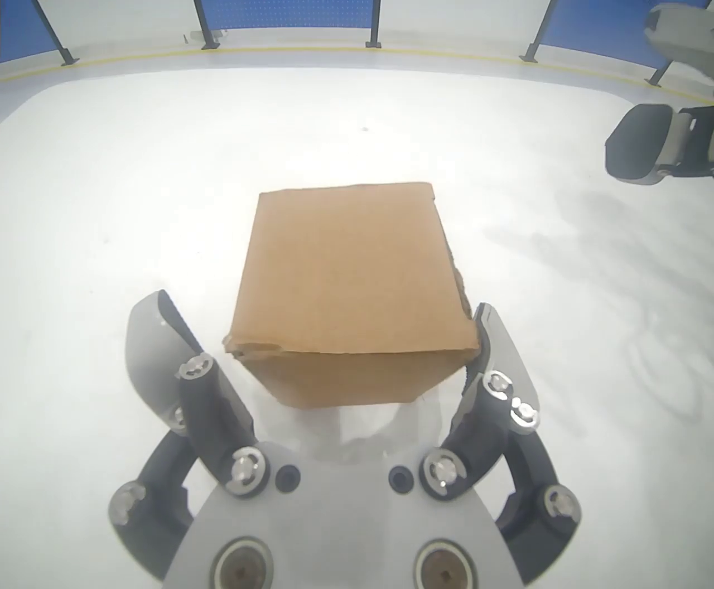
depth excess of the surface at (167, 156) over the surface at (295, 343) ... 19.2 cm.
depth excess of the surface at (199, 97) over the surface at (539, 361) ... 17.5 cm.
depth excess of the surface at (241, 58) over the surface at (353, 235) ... 213.5 cm.
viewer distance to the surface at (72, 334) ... 16.7 cm.
